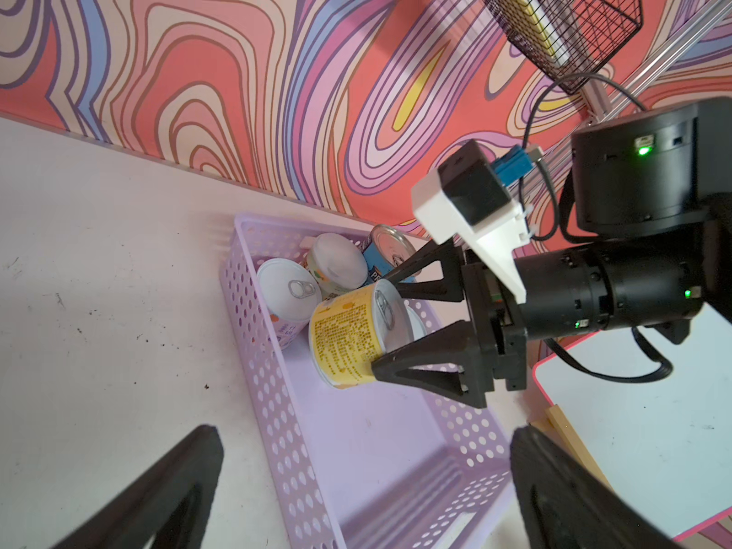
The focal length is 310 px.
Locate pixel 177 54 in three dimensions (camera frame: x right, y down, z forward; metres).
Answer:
(-0.223, -0.244, 0.357)

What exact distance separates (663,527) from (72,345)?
0.76 metres

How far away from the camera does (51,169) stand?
0.31m

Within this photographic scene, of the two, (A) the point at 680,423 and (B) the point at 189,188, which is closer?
(B) the point at 189,188

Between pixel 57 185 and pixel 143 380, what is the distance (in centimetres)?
21.5

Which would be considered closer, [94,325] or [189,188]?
[94,325]

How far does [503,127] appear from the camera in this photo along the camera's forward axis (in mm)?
658

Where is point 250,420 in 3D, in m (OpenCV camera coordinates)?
(-0.106, 0.125, 0.283)

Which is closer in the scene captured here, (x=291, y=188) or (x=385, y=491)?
(x=385, y=491)

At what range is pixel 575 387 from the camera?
560mm

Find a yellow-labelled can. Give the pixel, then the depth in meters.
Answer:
[341, 333], 0.243 meters

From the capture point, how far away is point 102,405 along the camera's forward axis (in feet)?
0.75

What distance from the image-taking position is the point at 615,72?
640 millimetres

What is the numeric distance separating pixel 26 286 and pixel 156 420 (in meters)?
0.14

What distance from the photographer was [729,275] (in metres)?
0.18

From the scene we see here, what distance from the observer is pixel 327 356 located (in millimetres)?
248

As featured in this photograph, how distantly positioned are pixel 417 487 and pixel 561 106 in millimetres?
750

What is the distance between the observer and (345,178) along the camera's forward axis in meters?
0.59
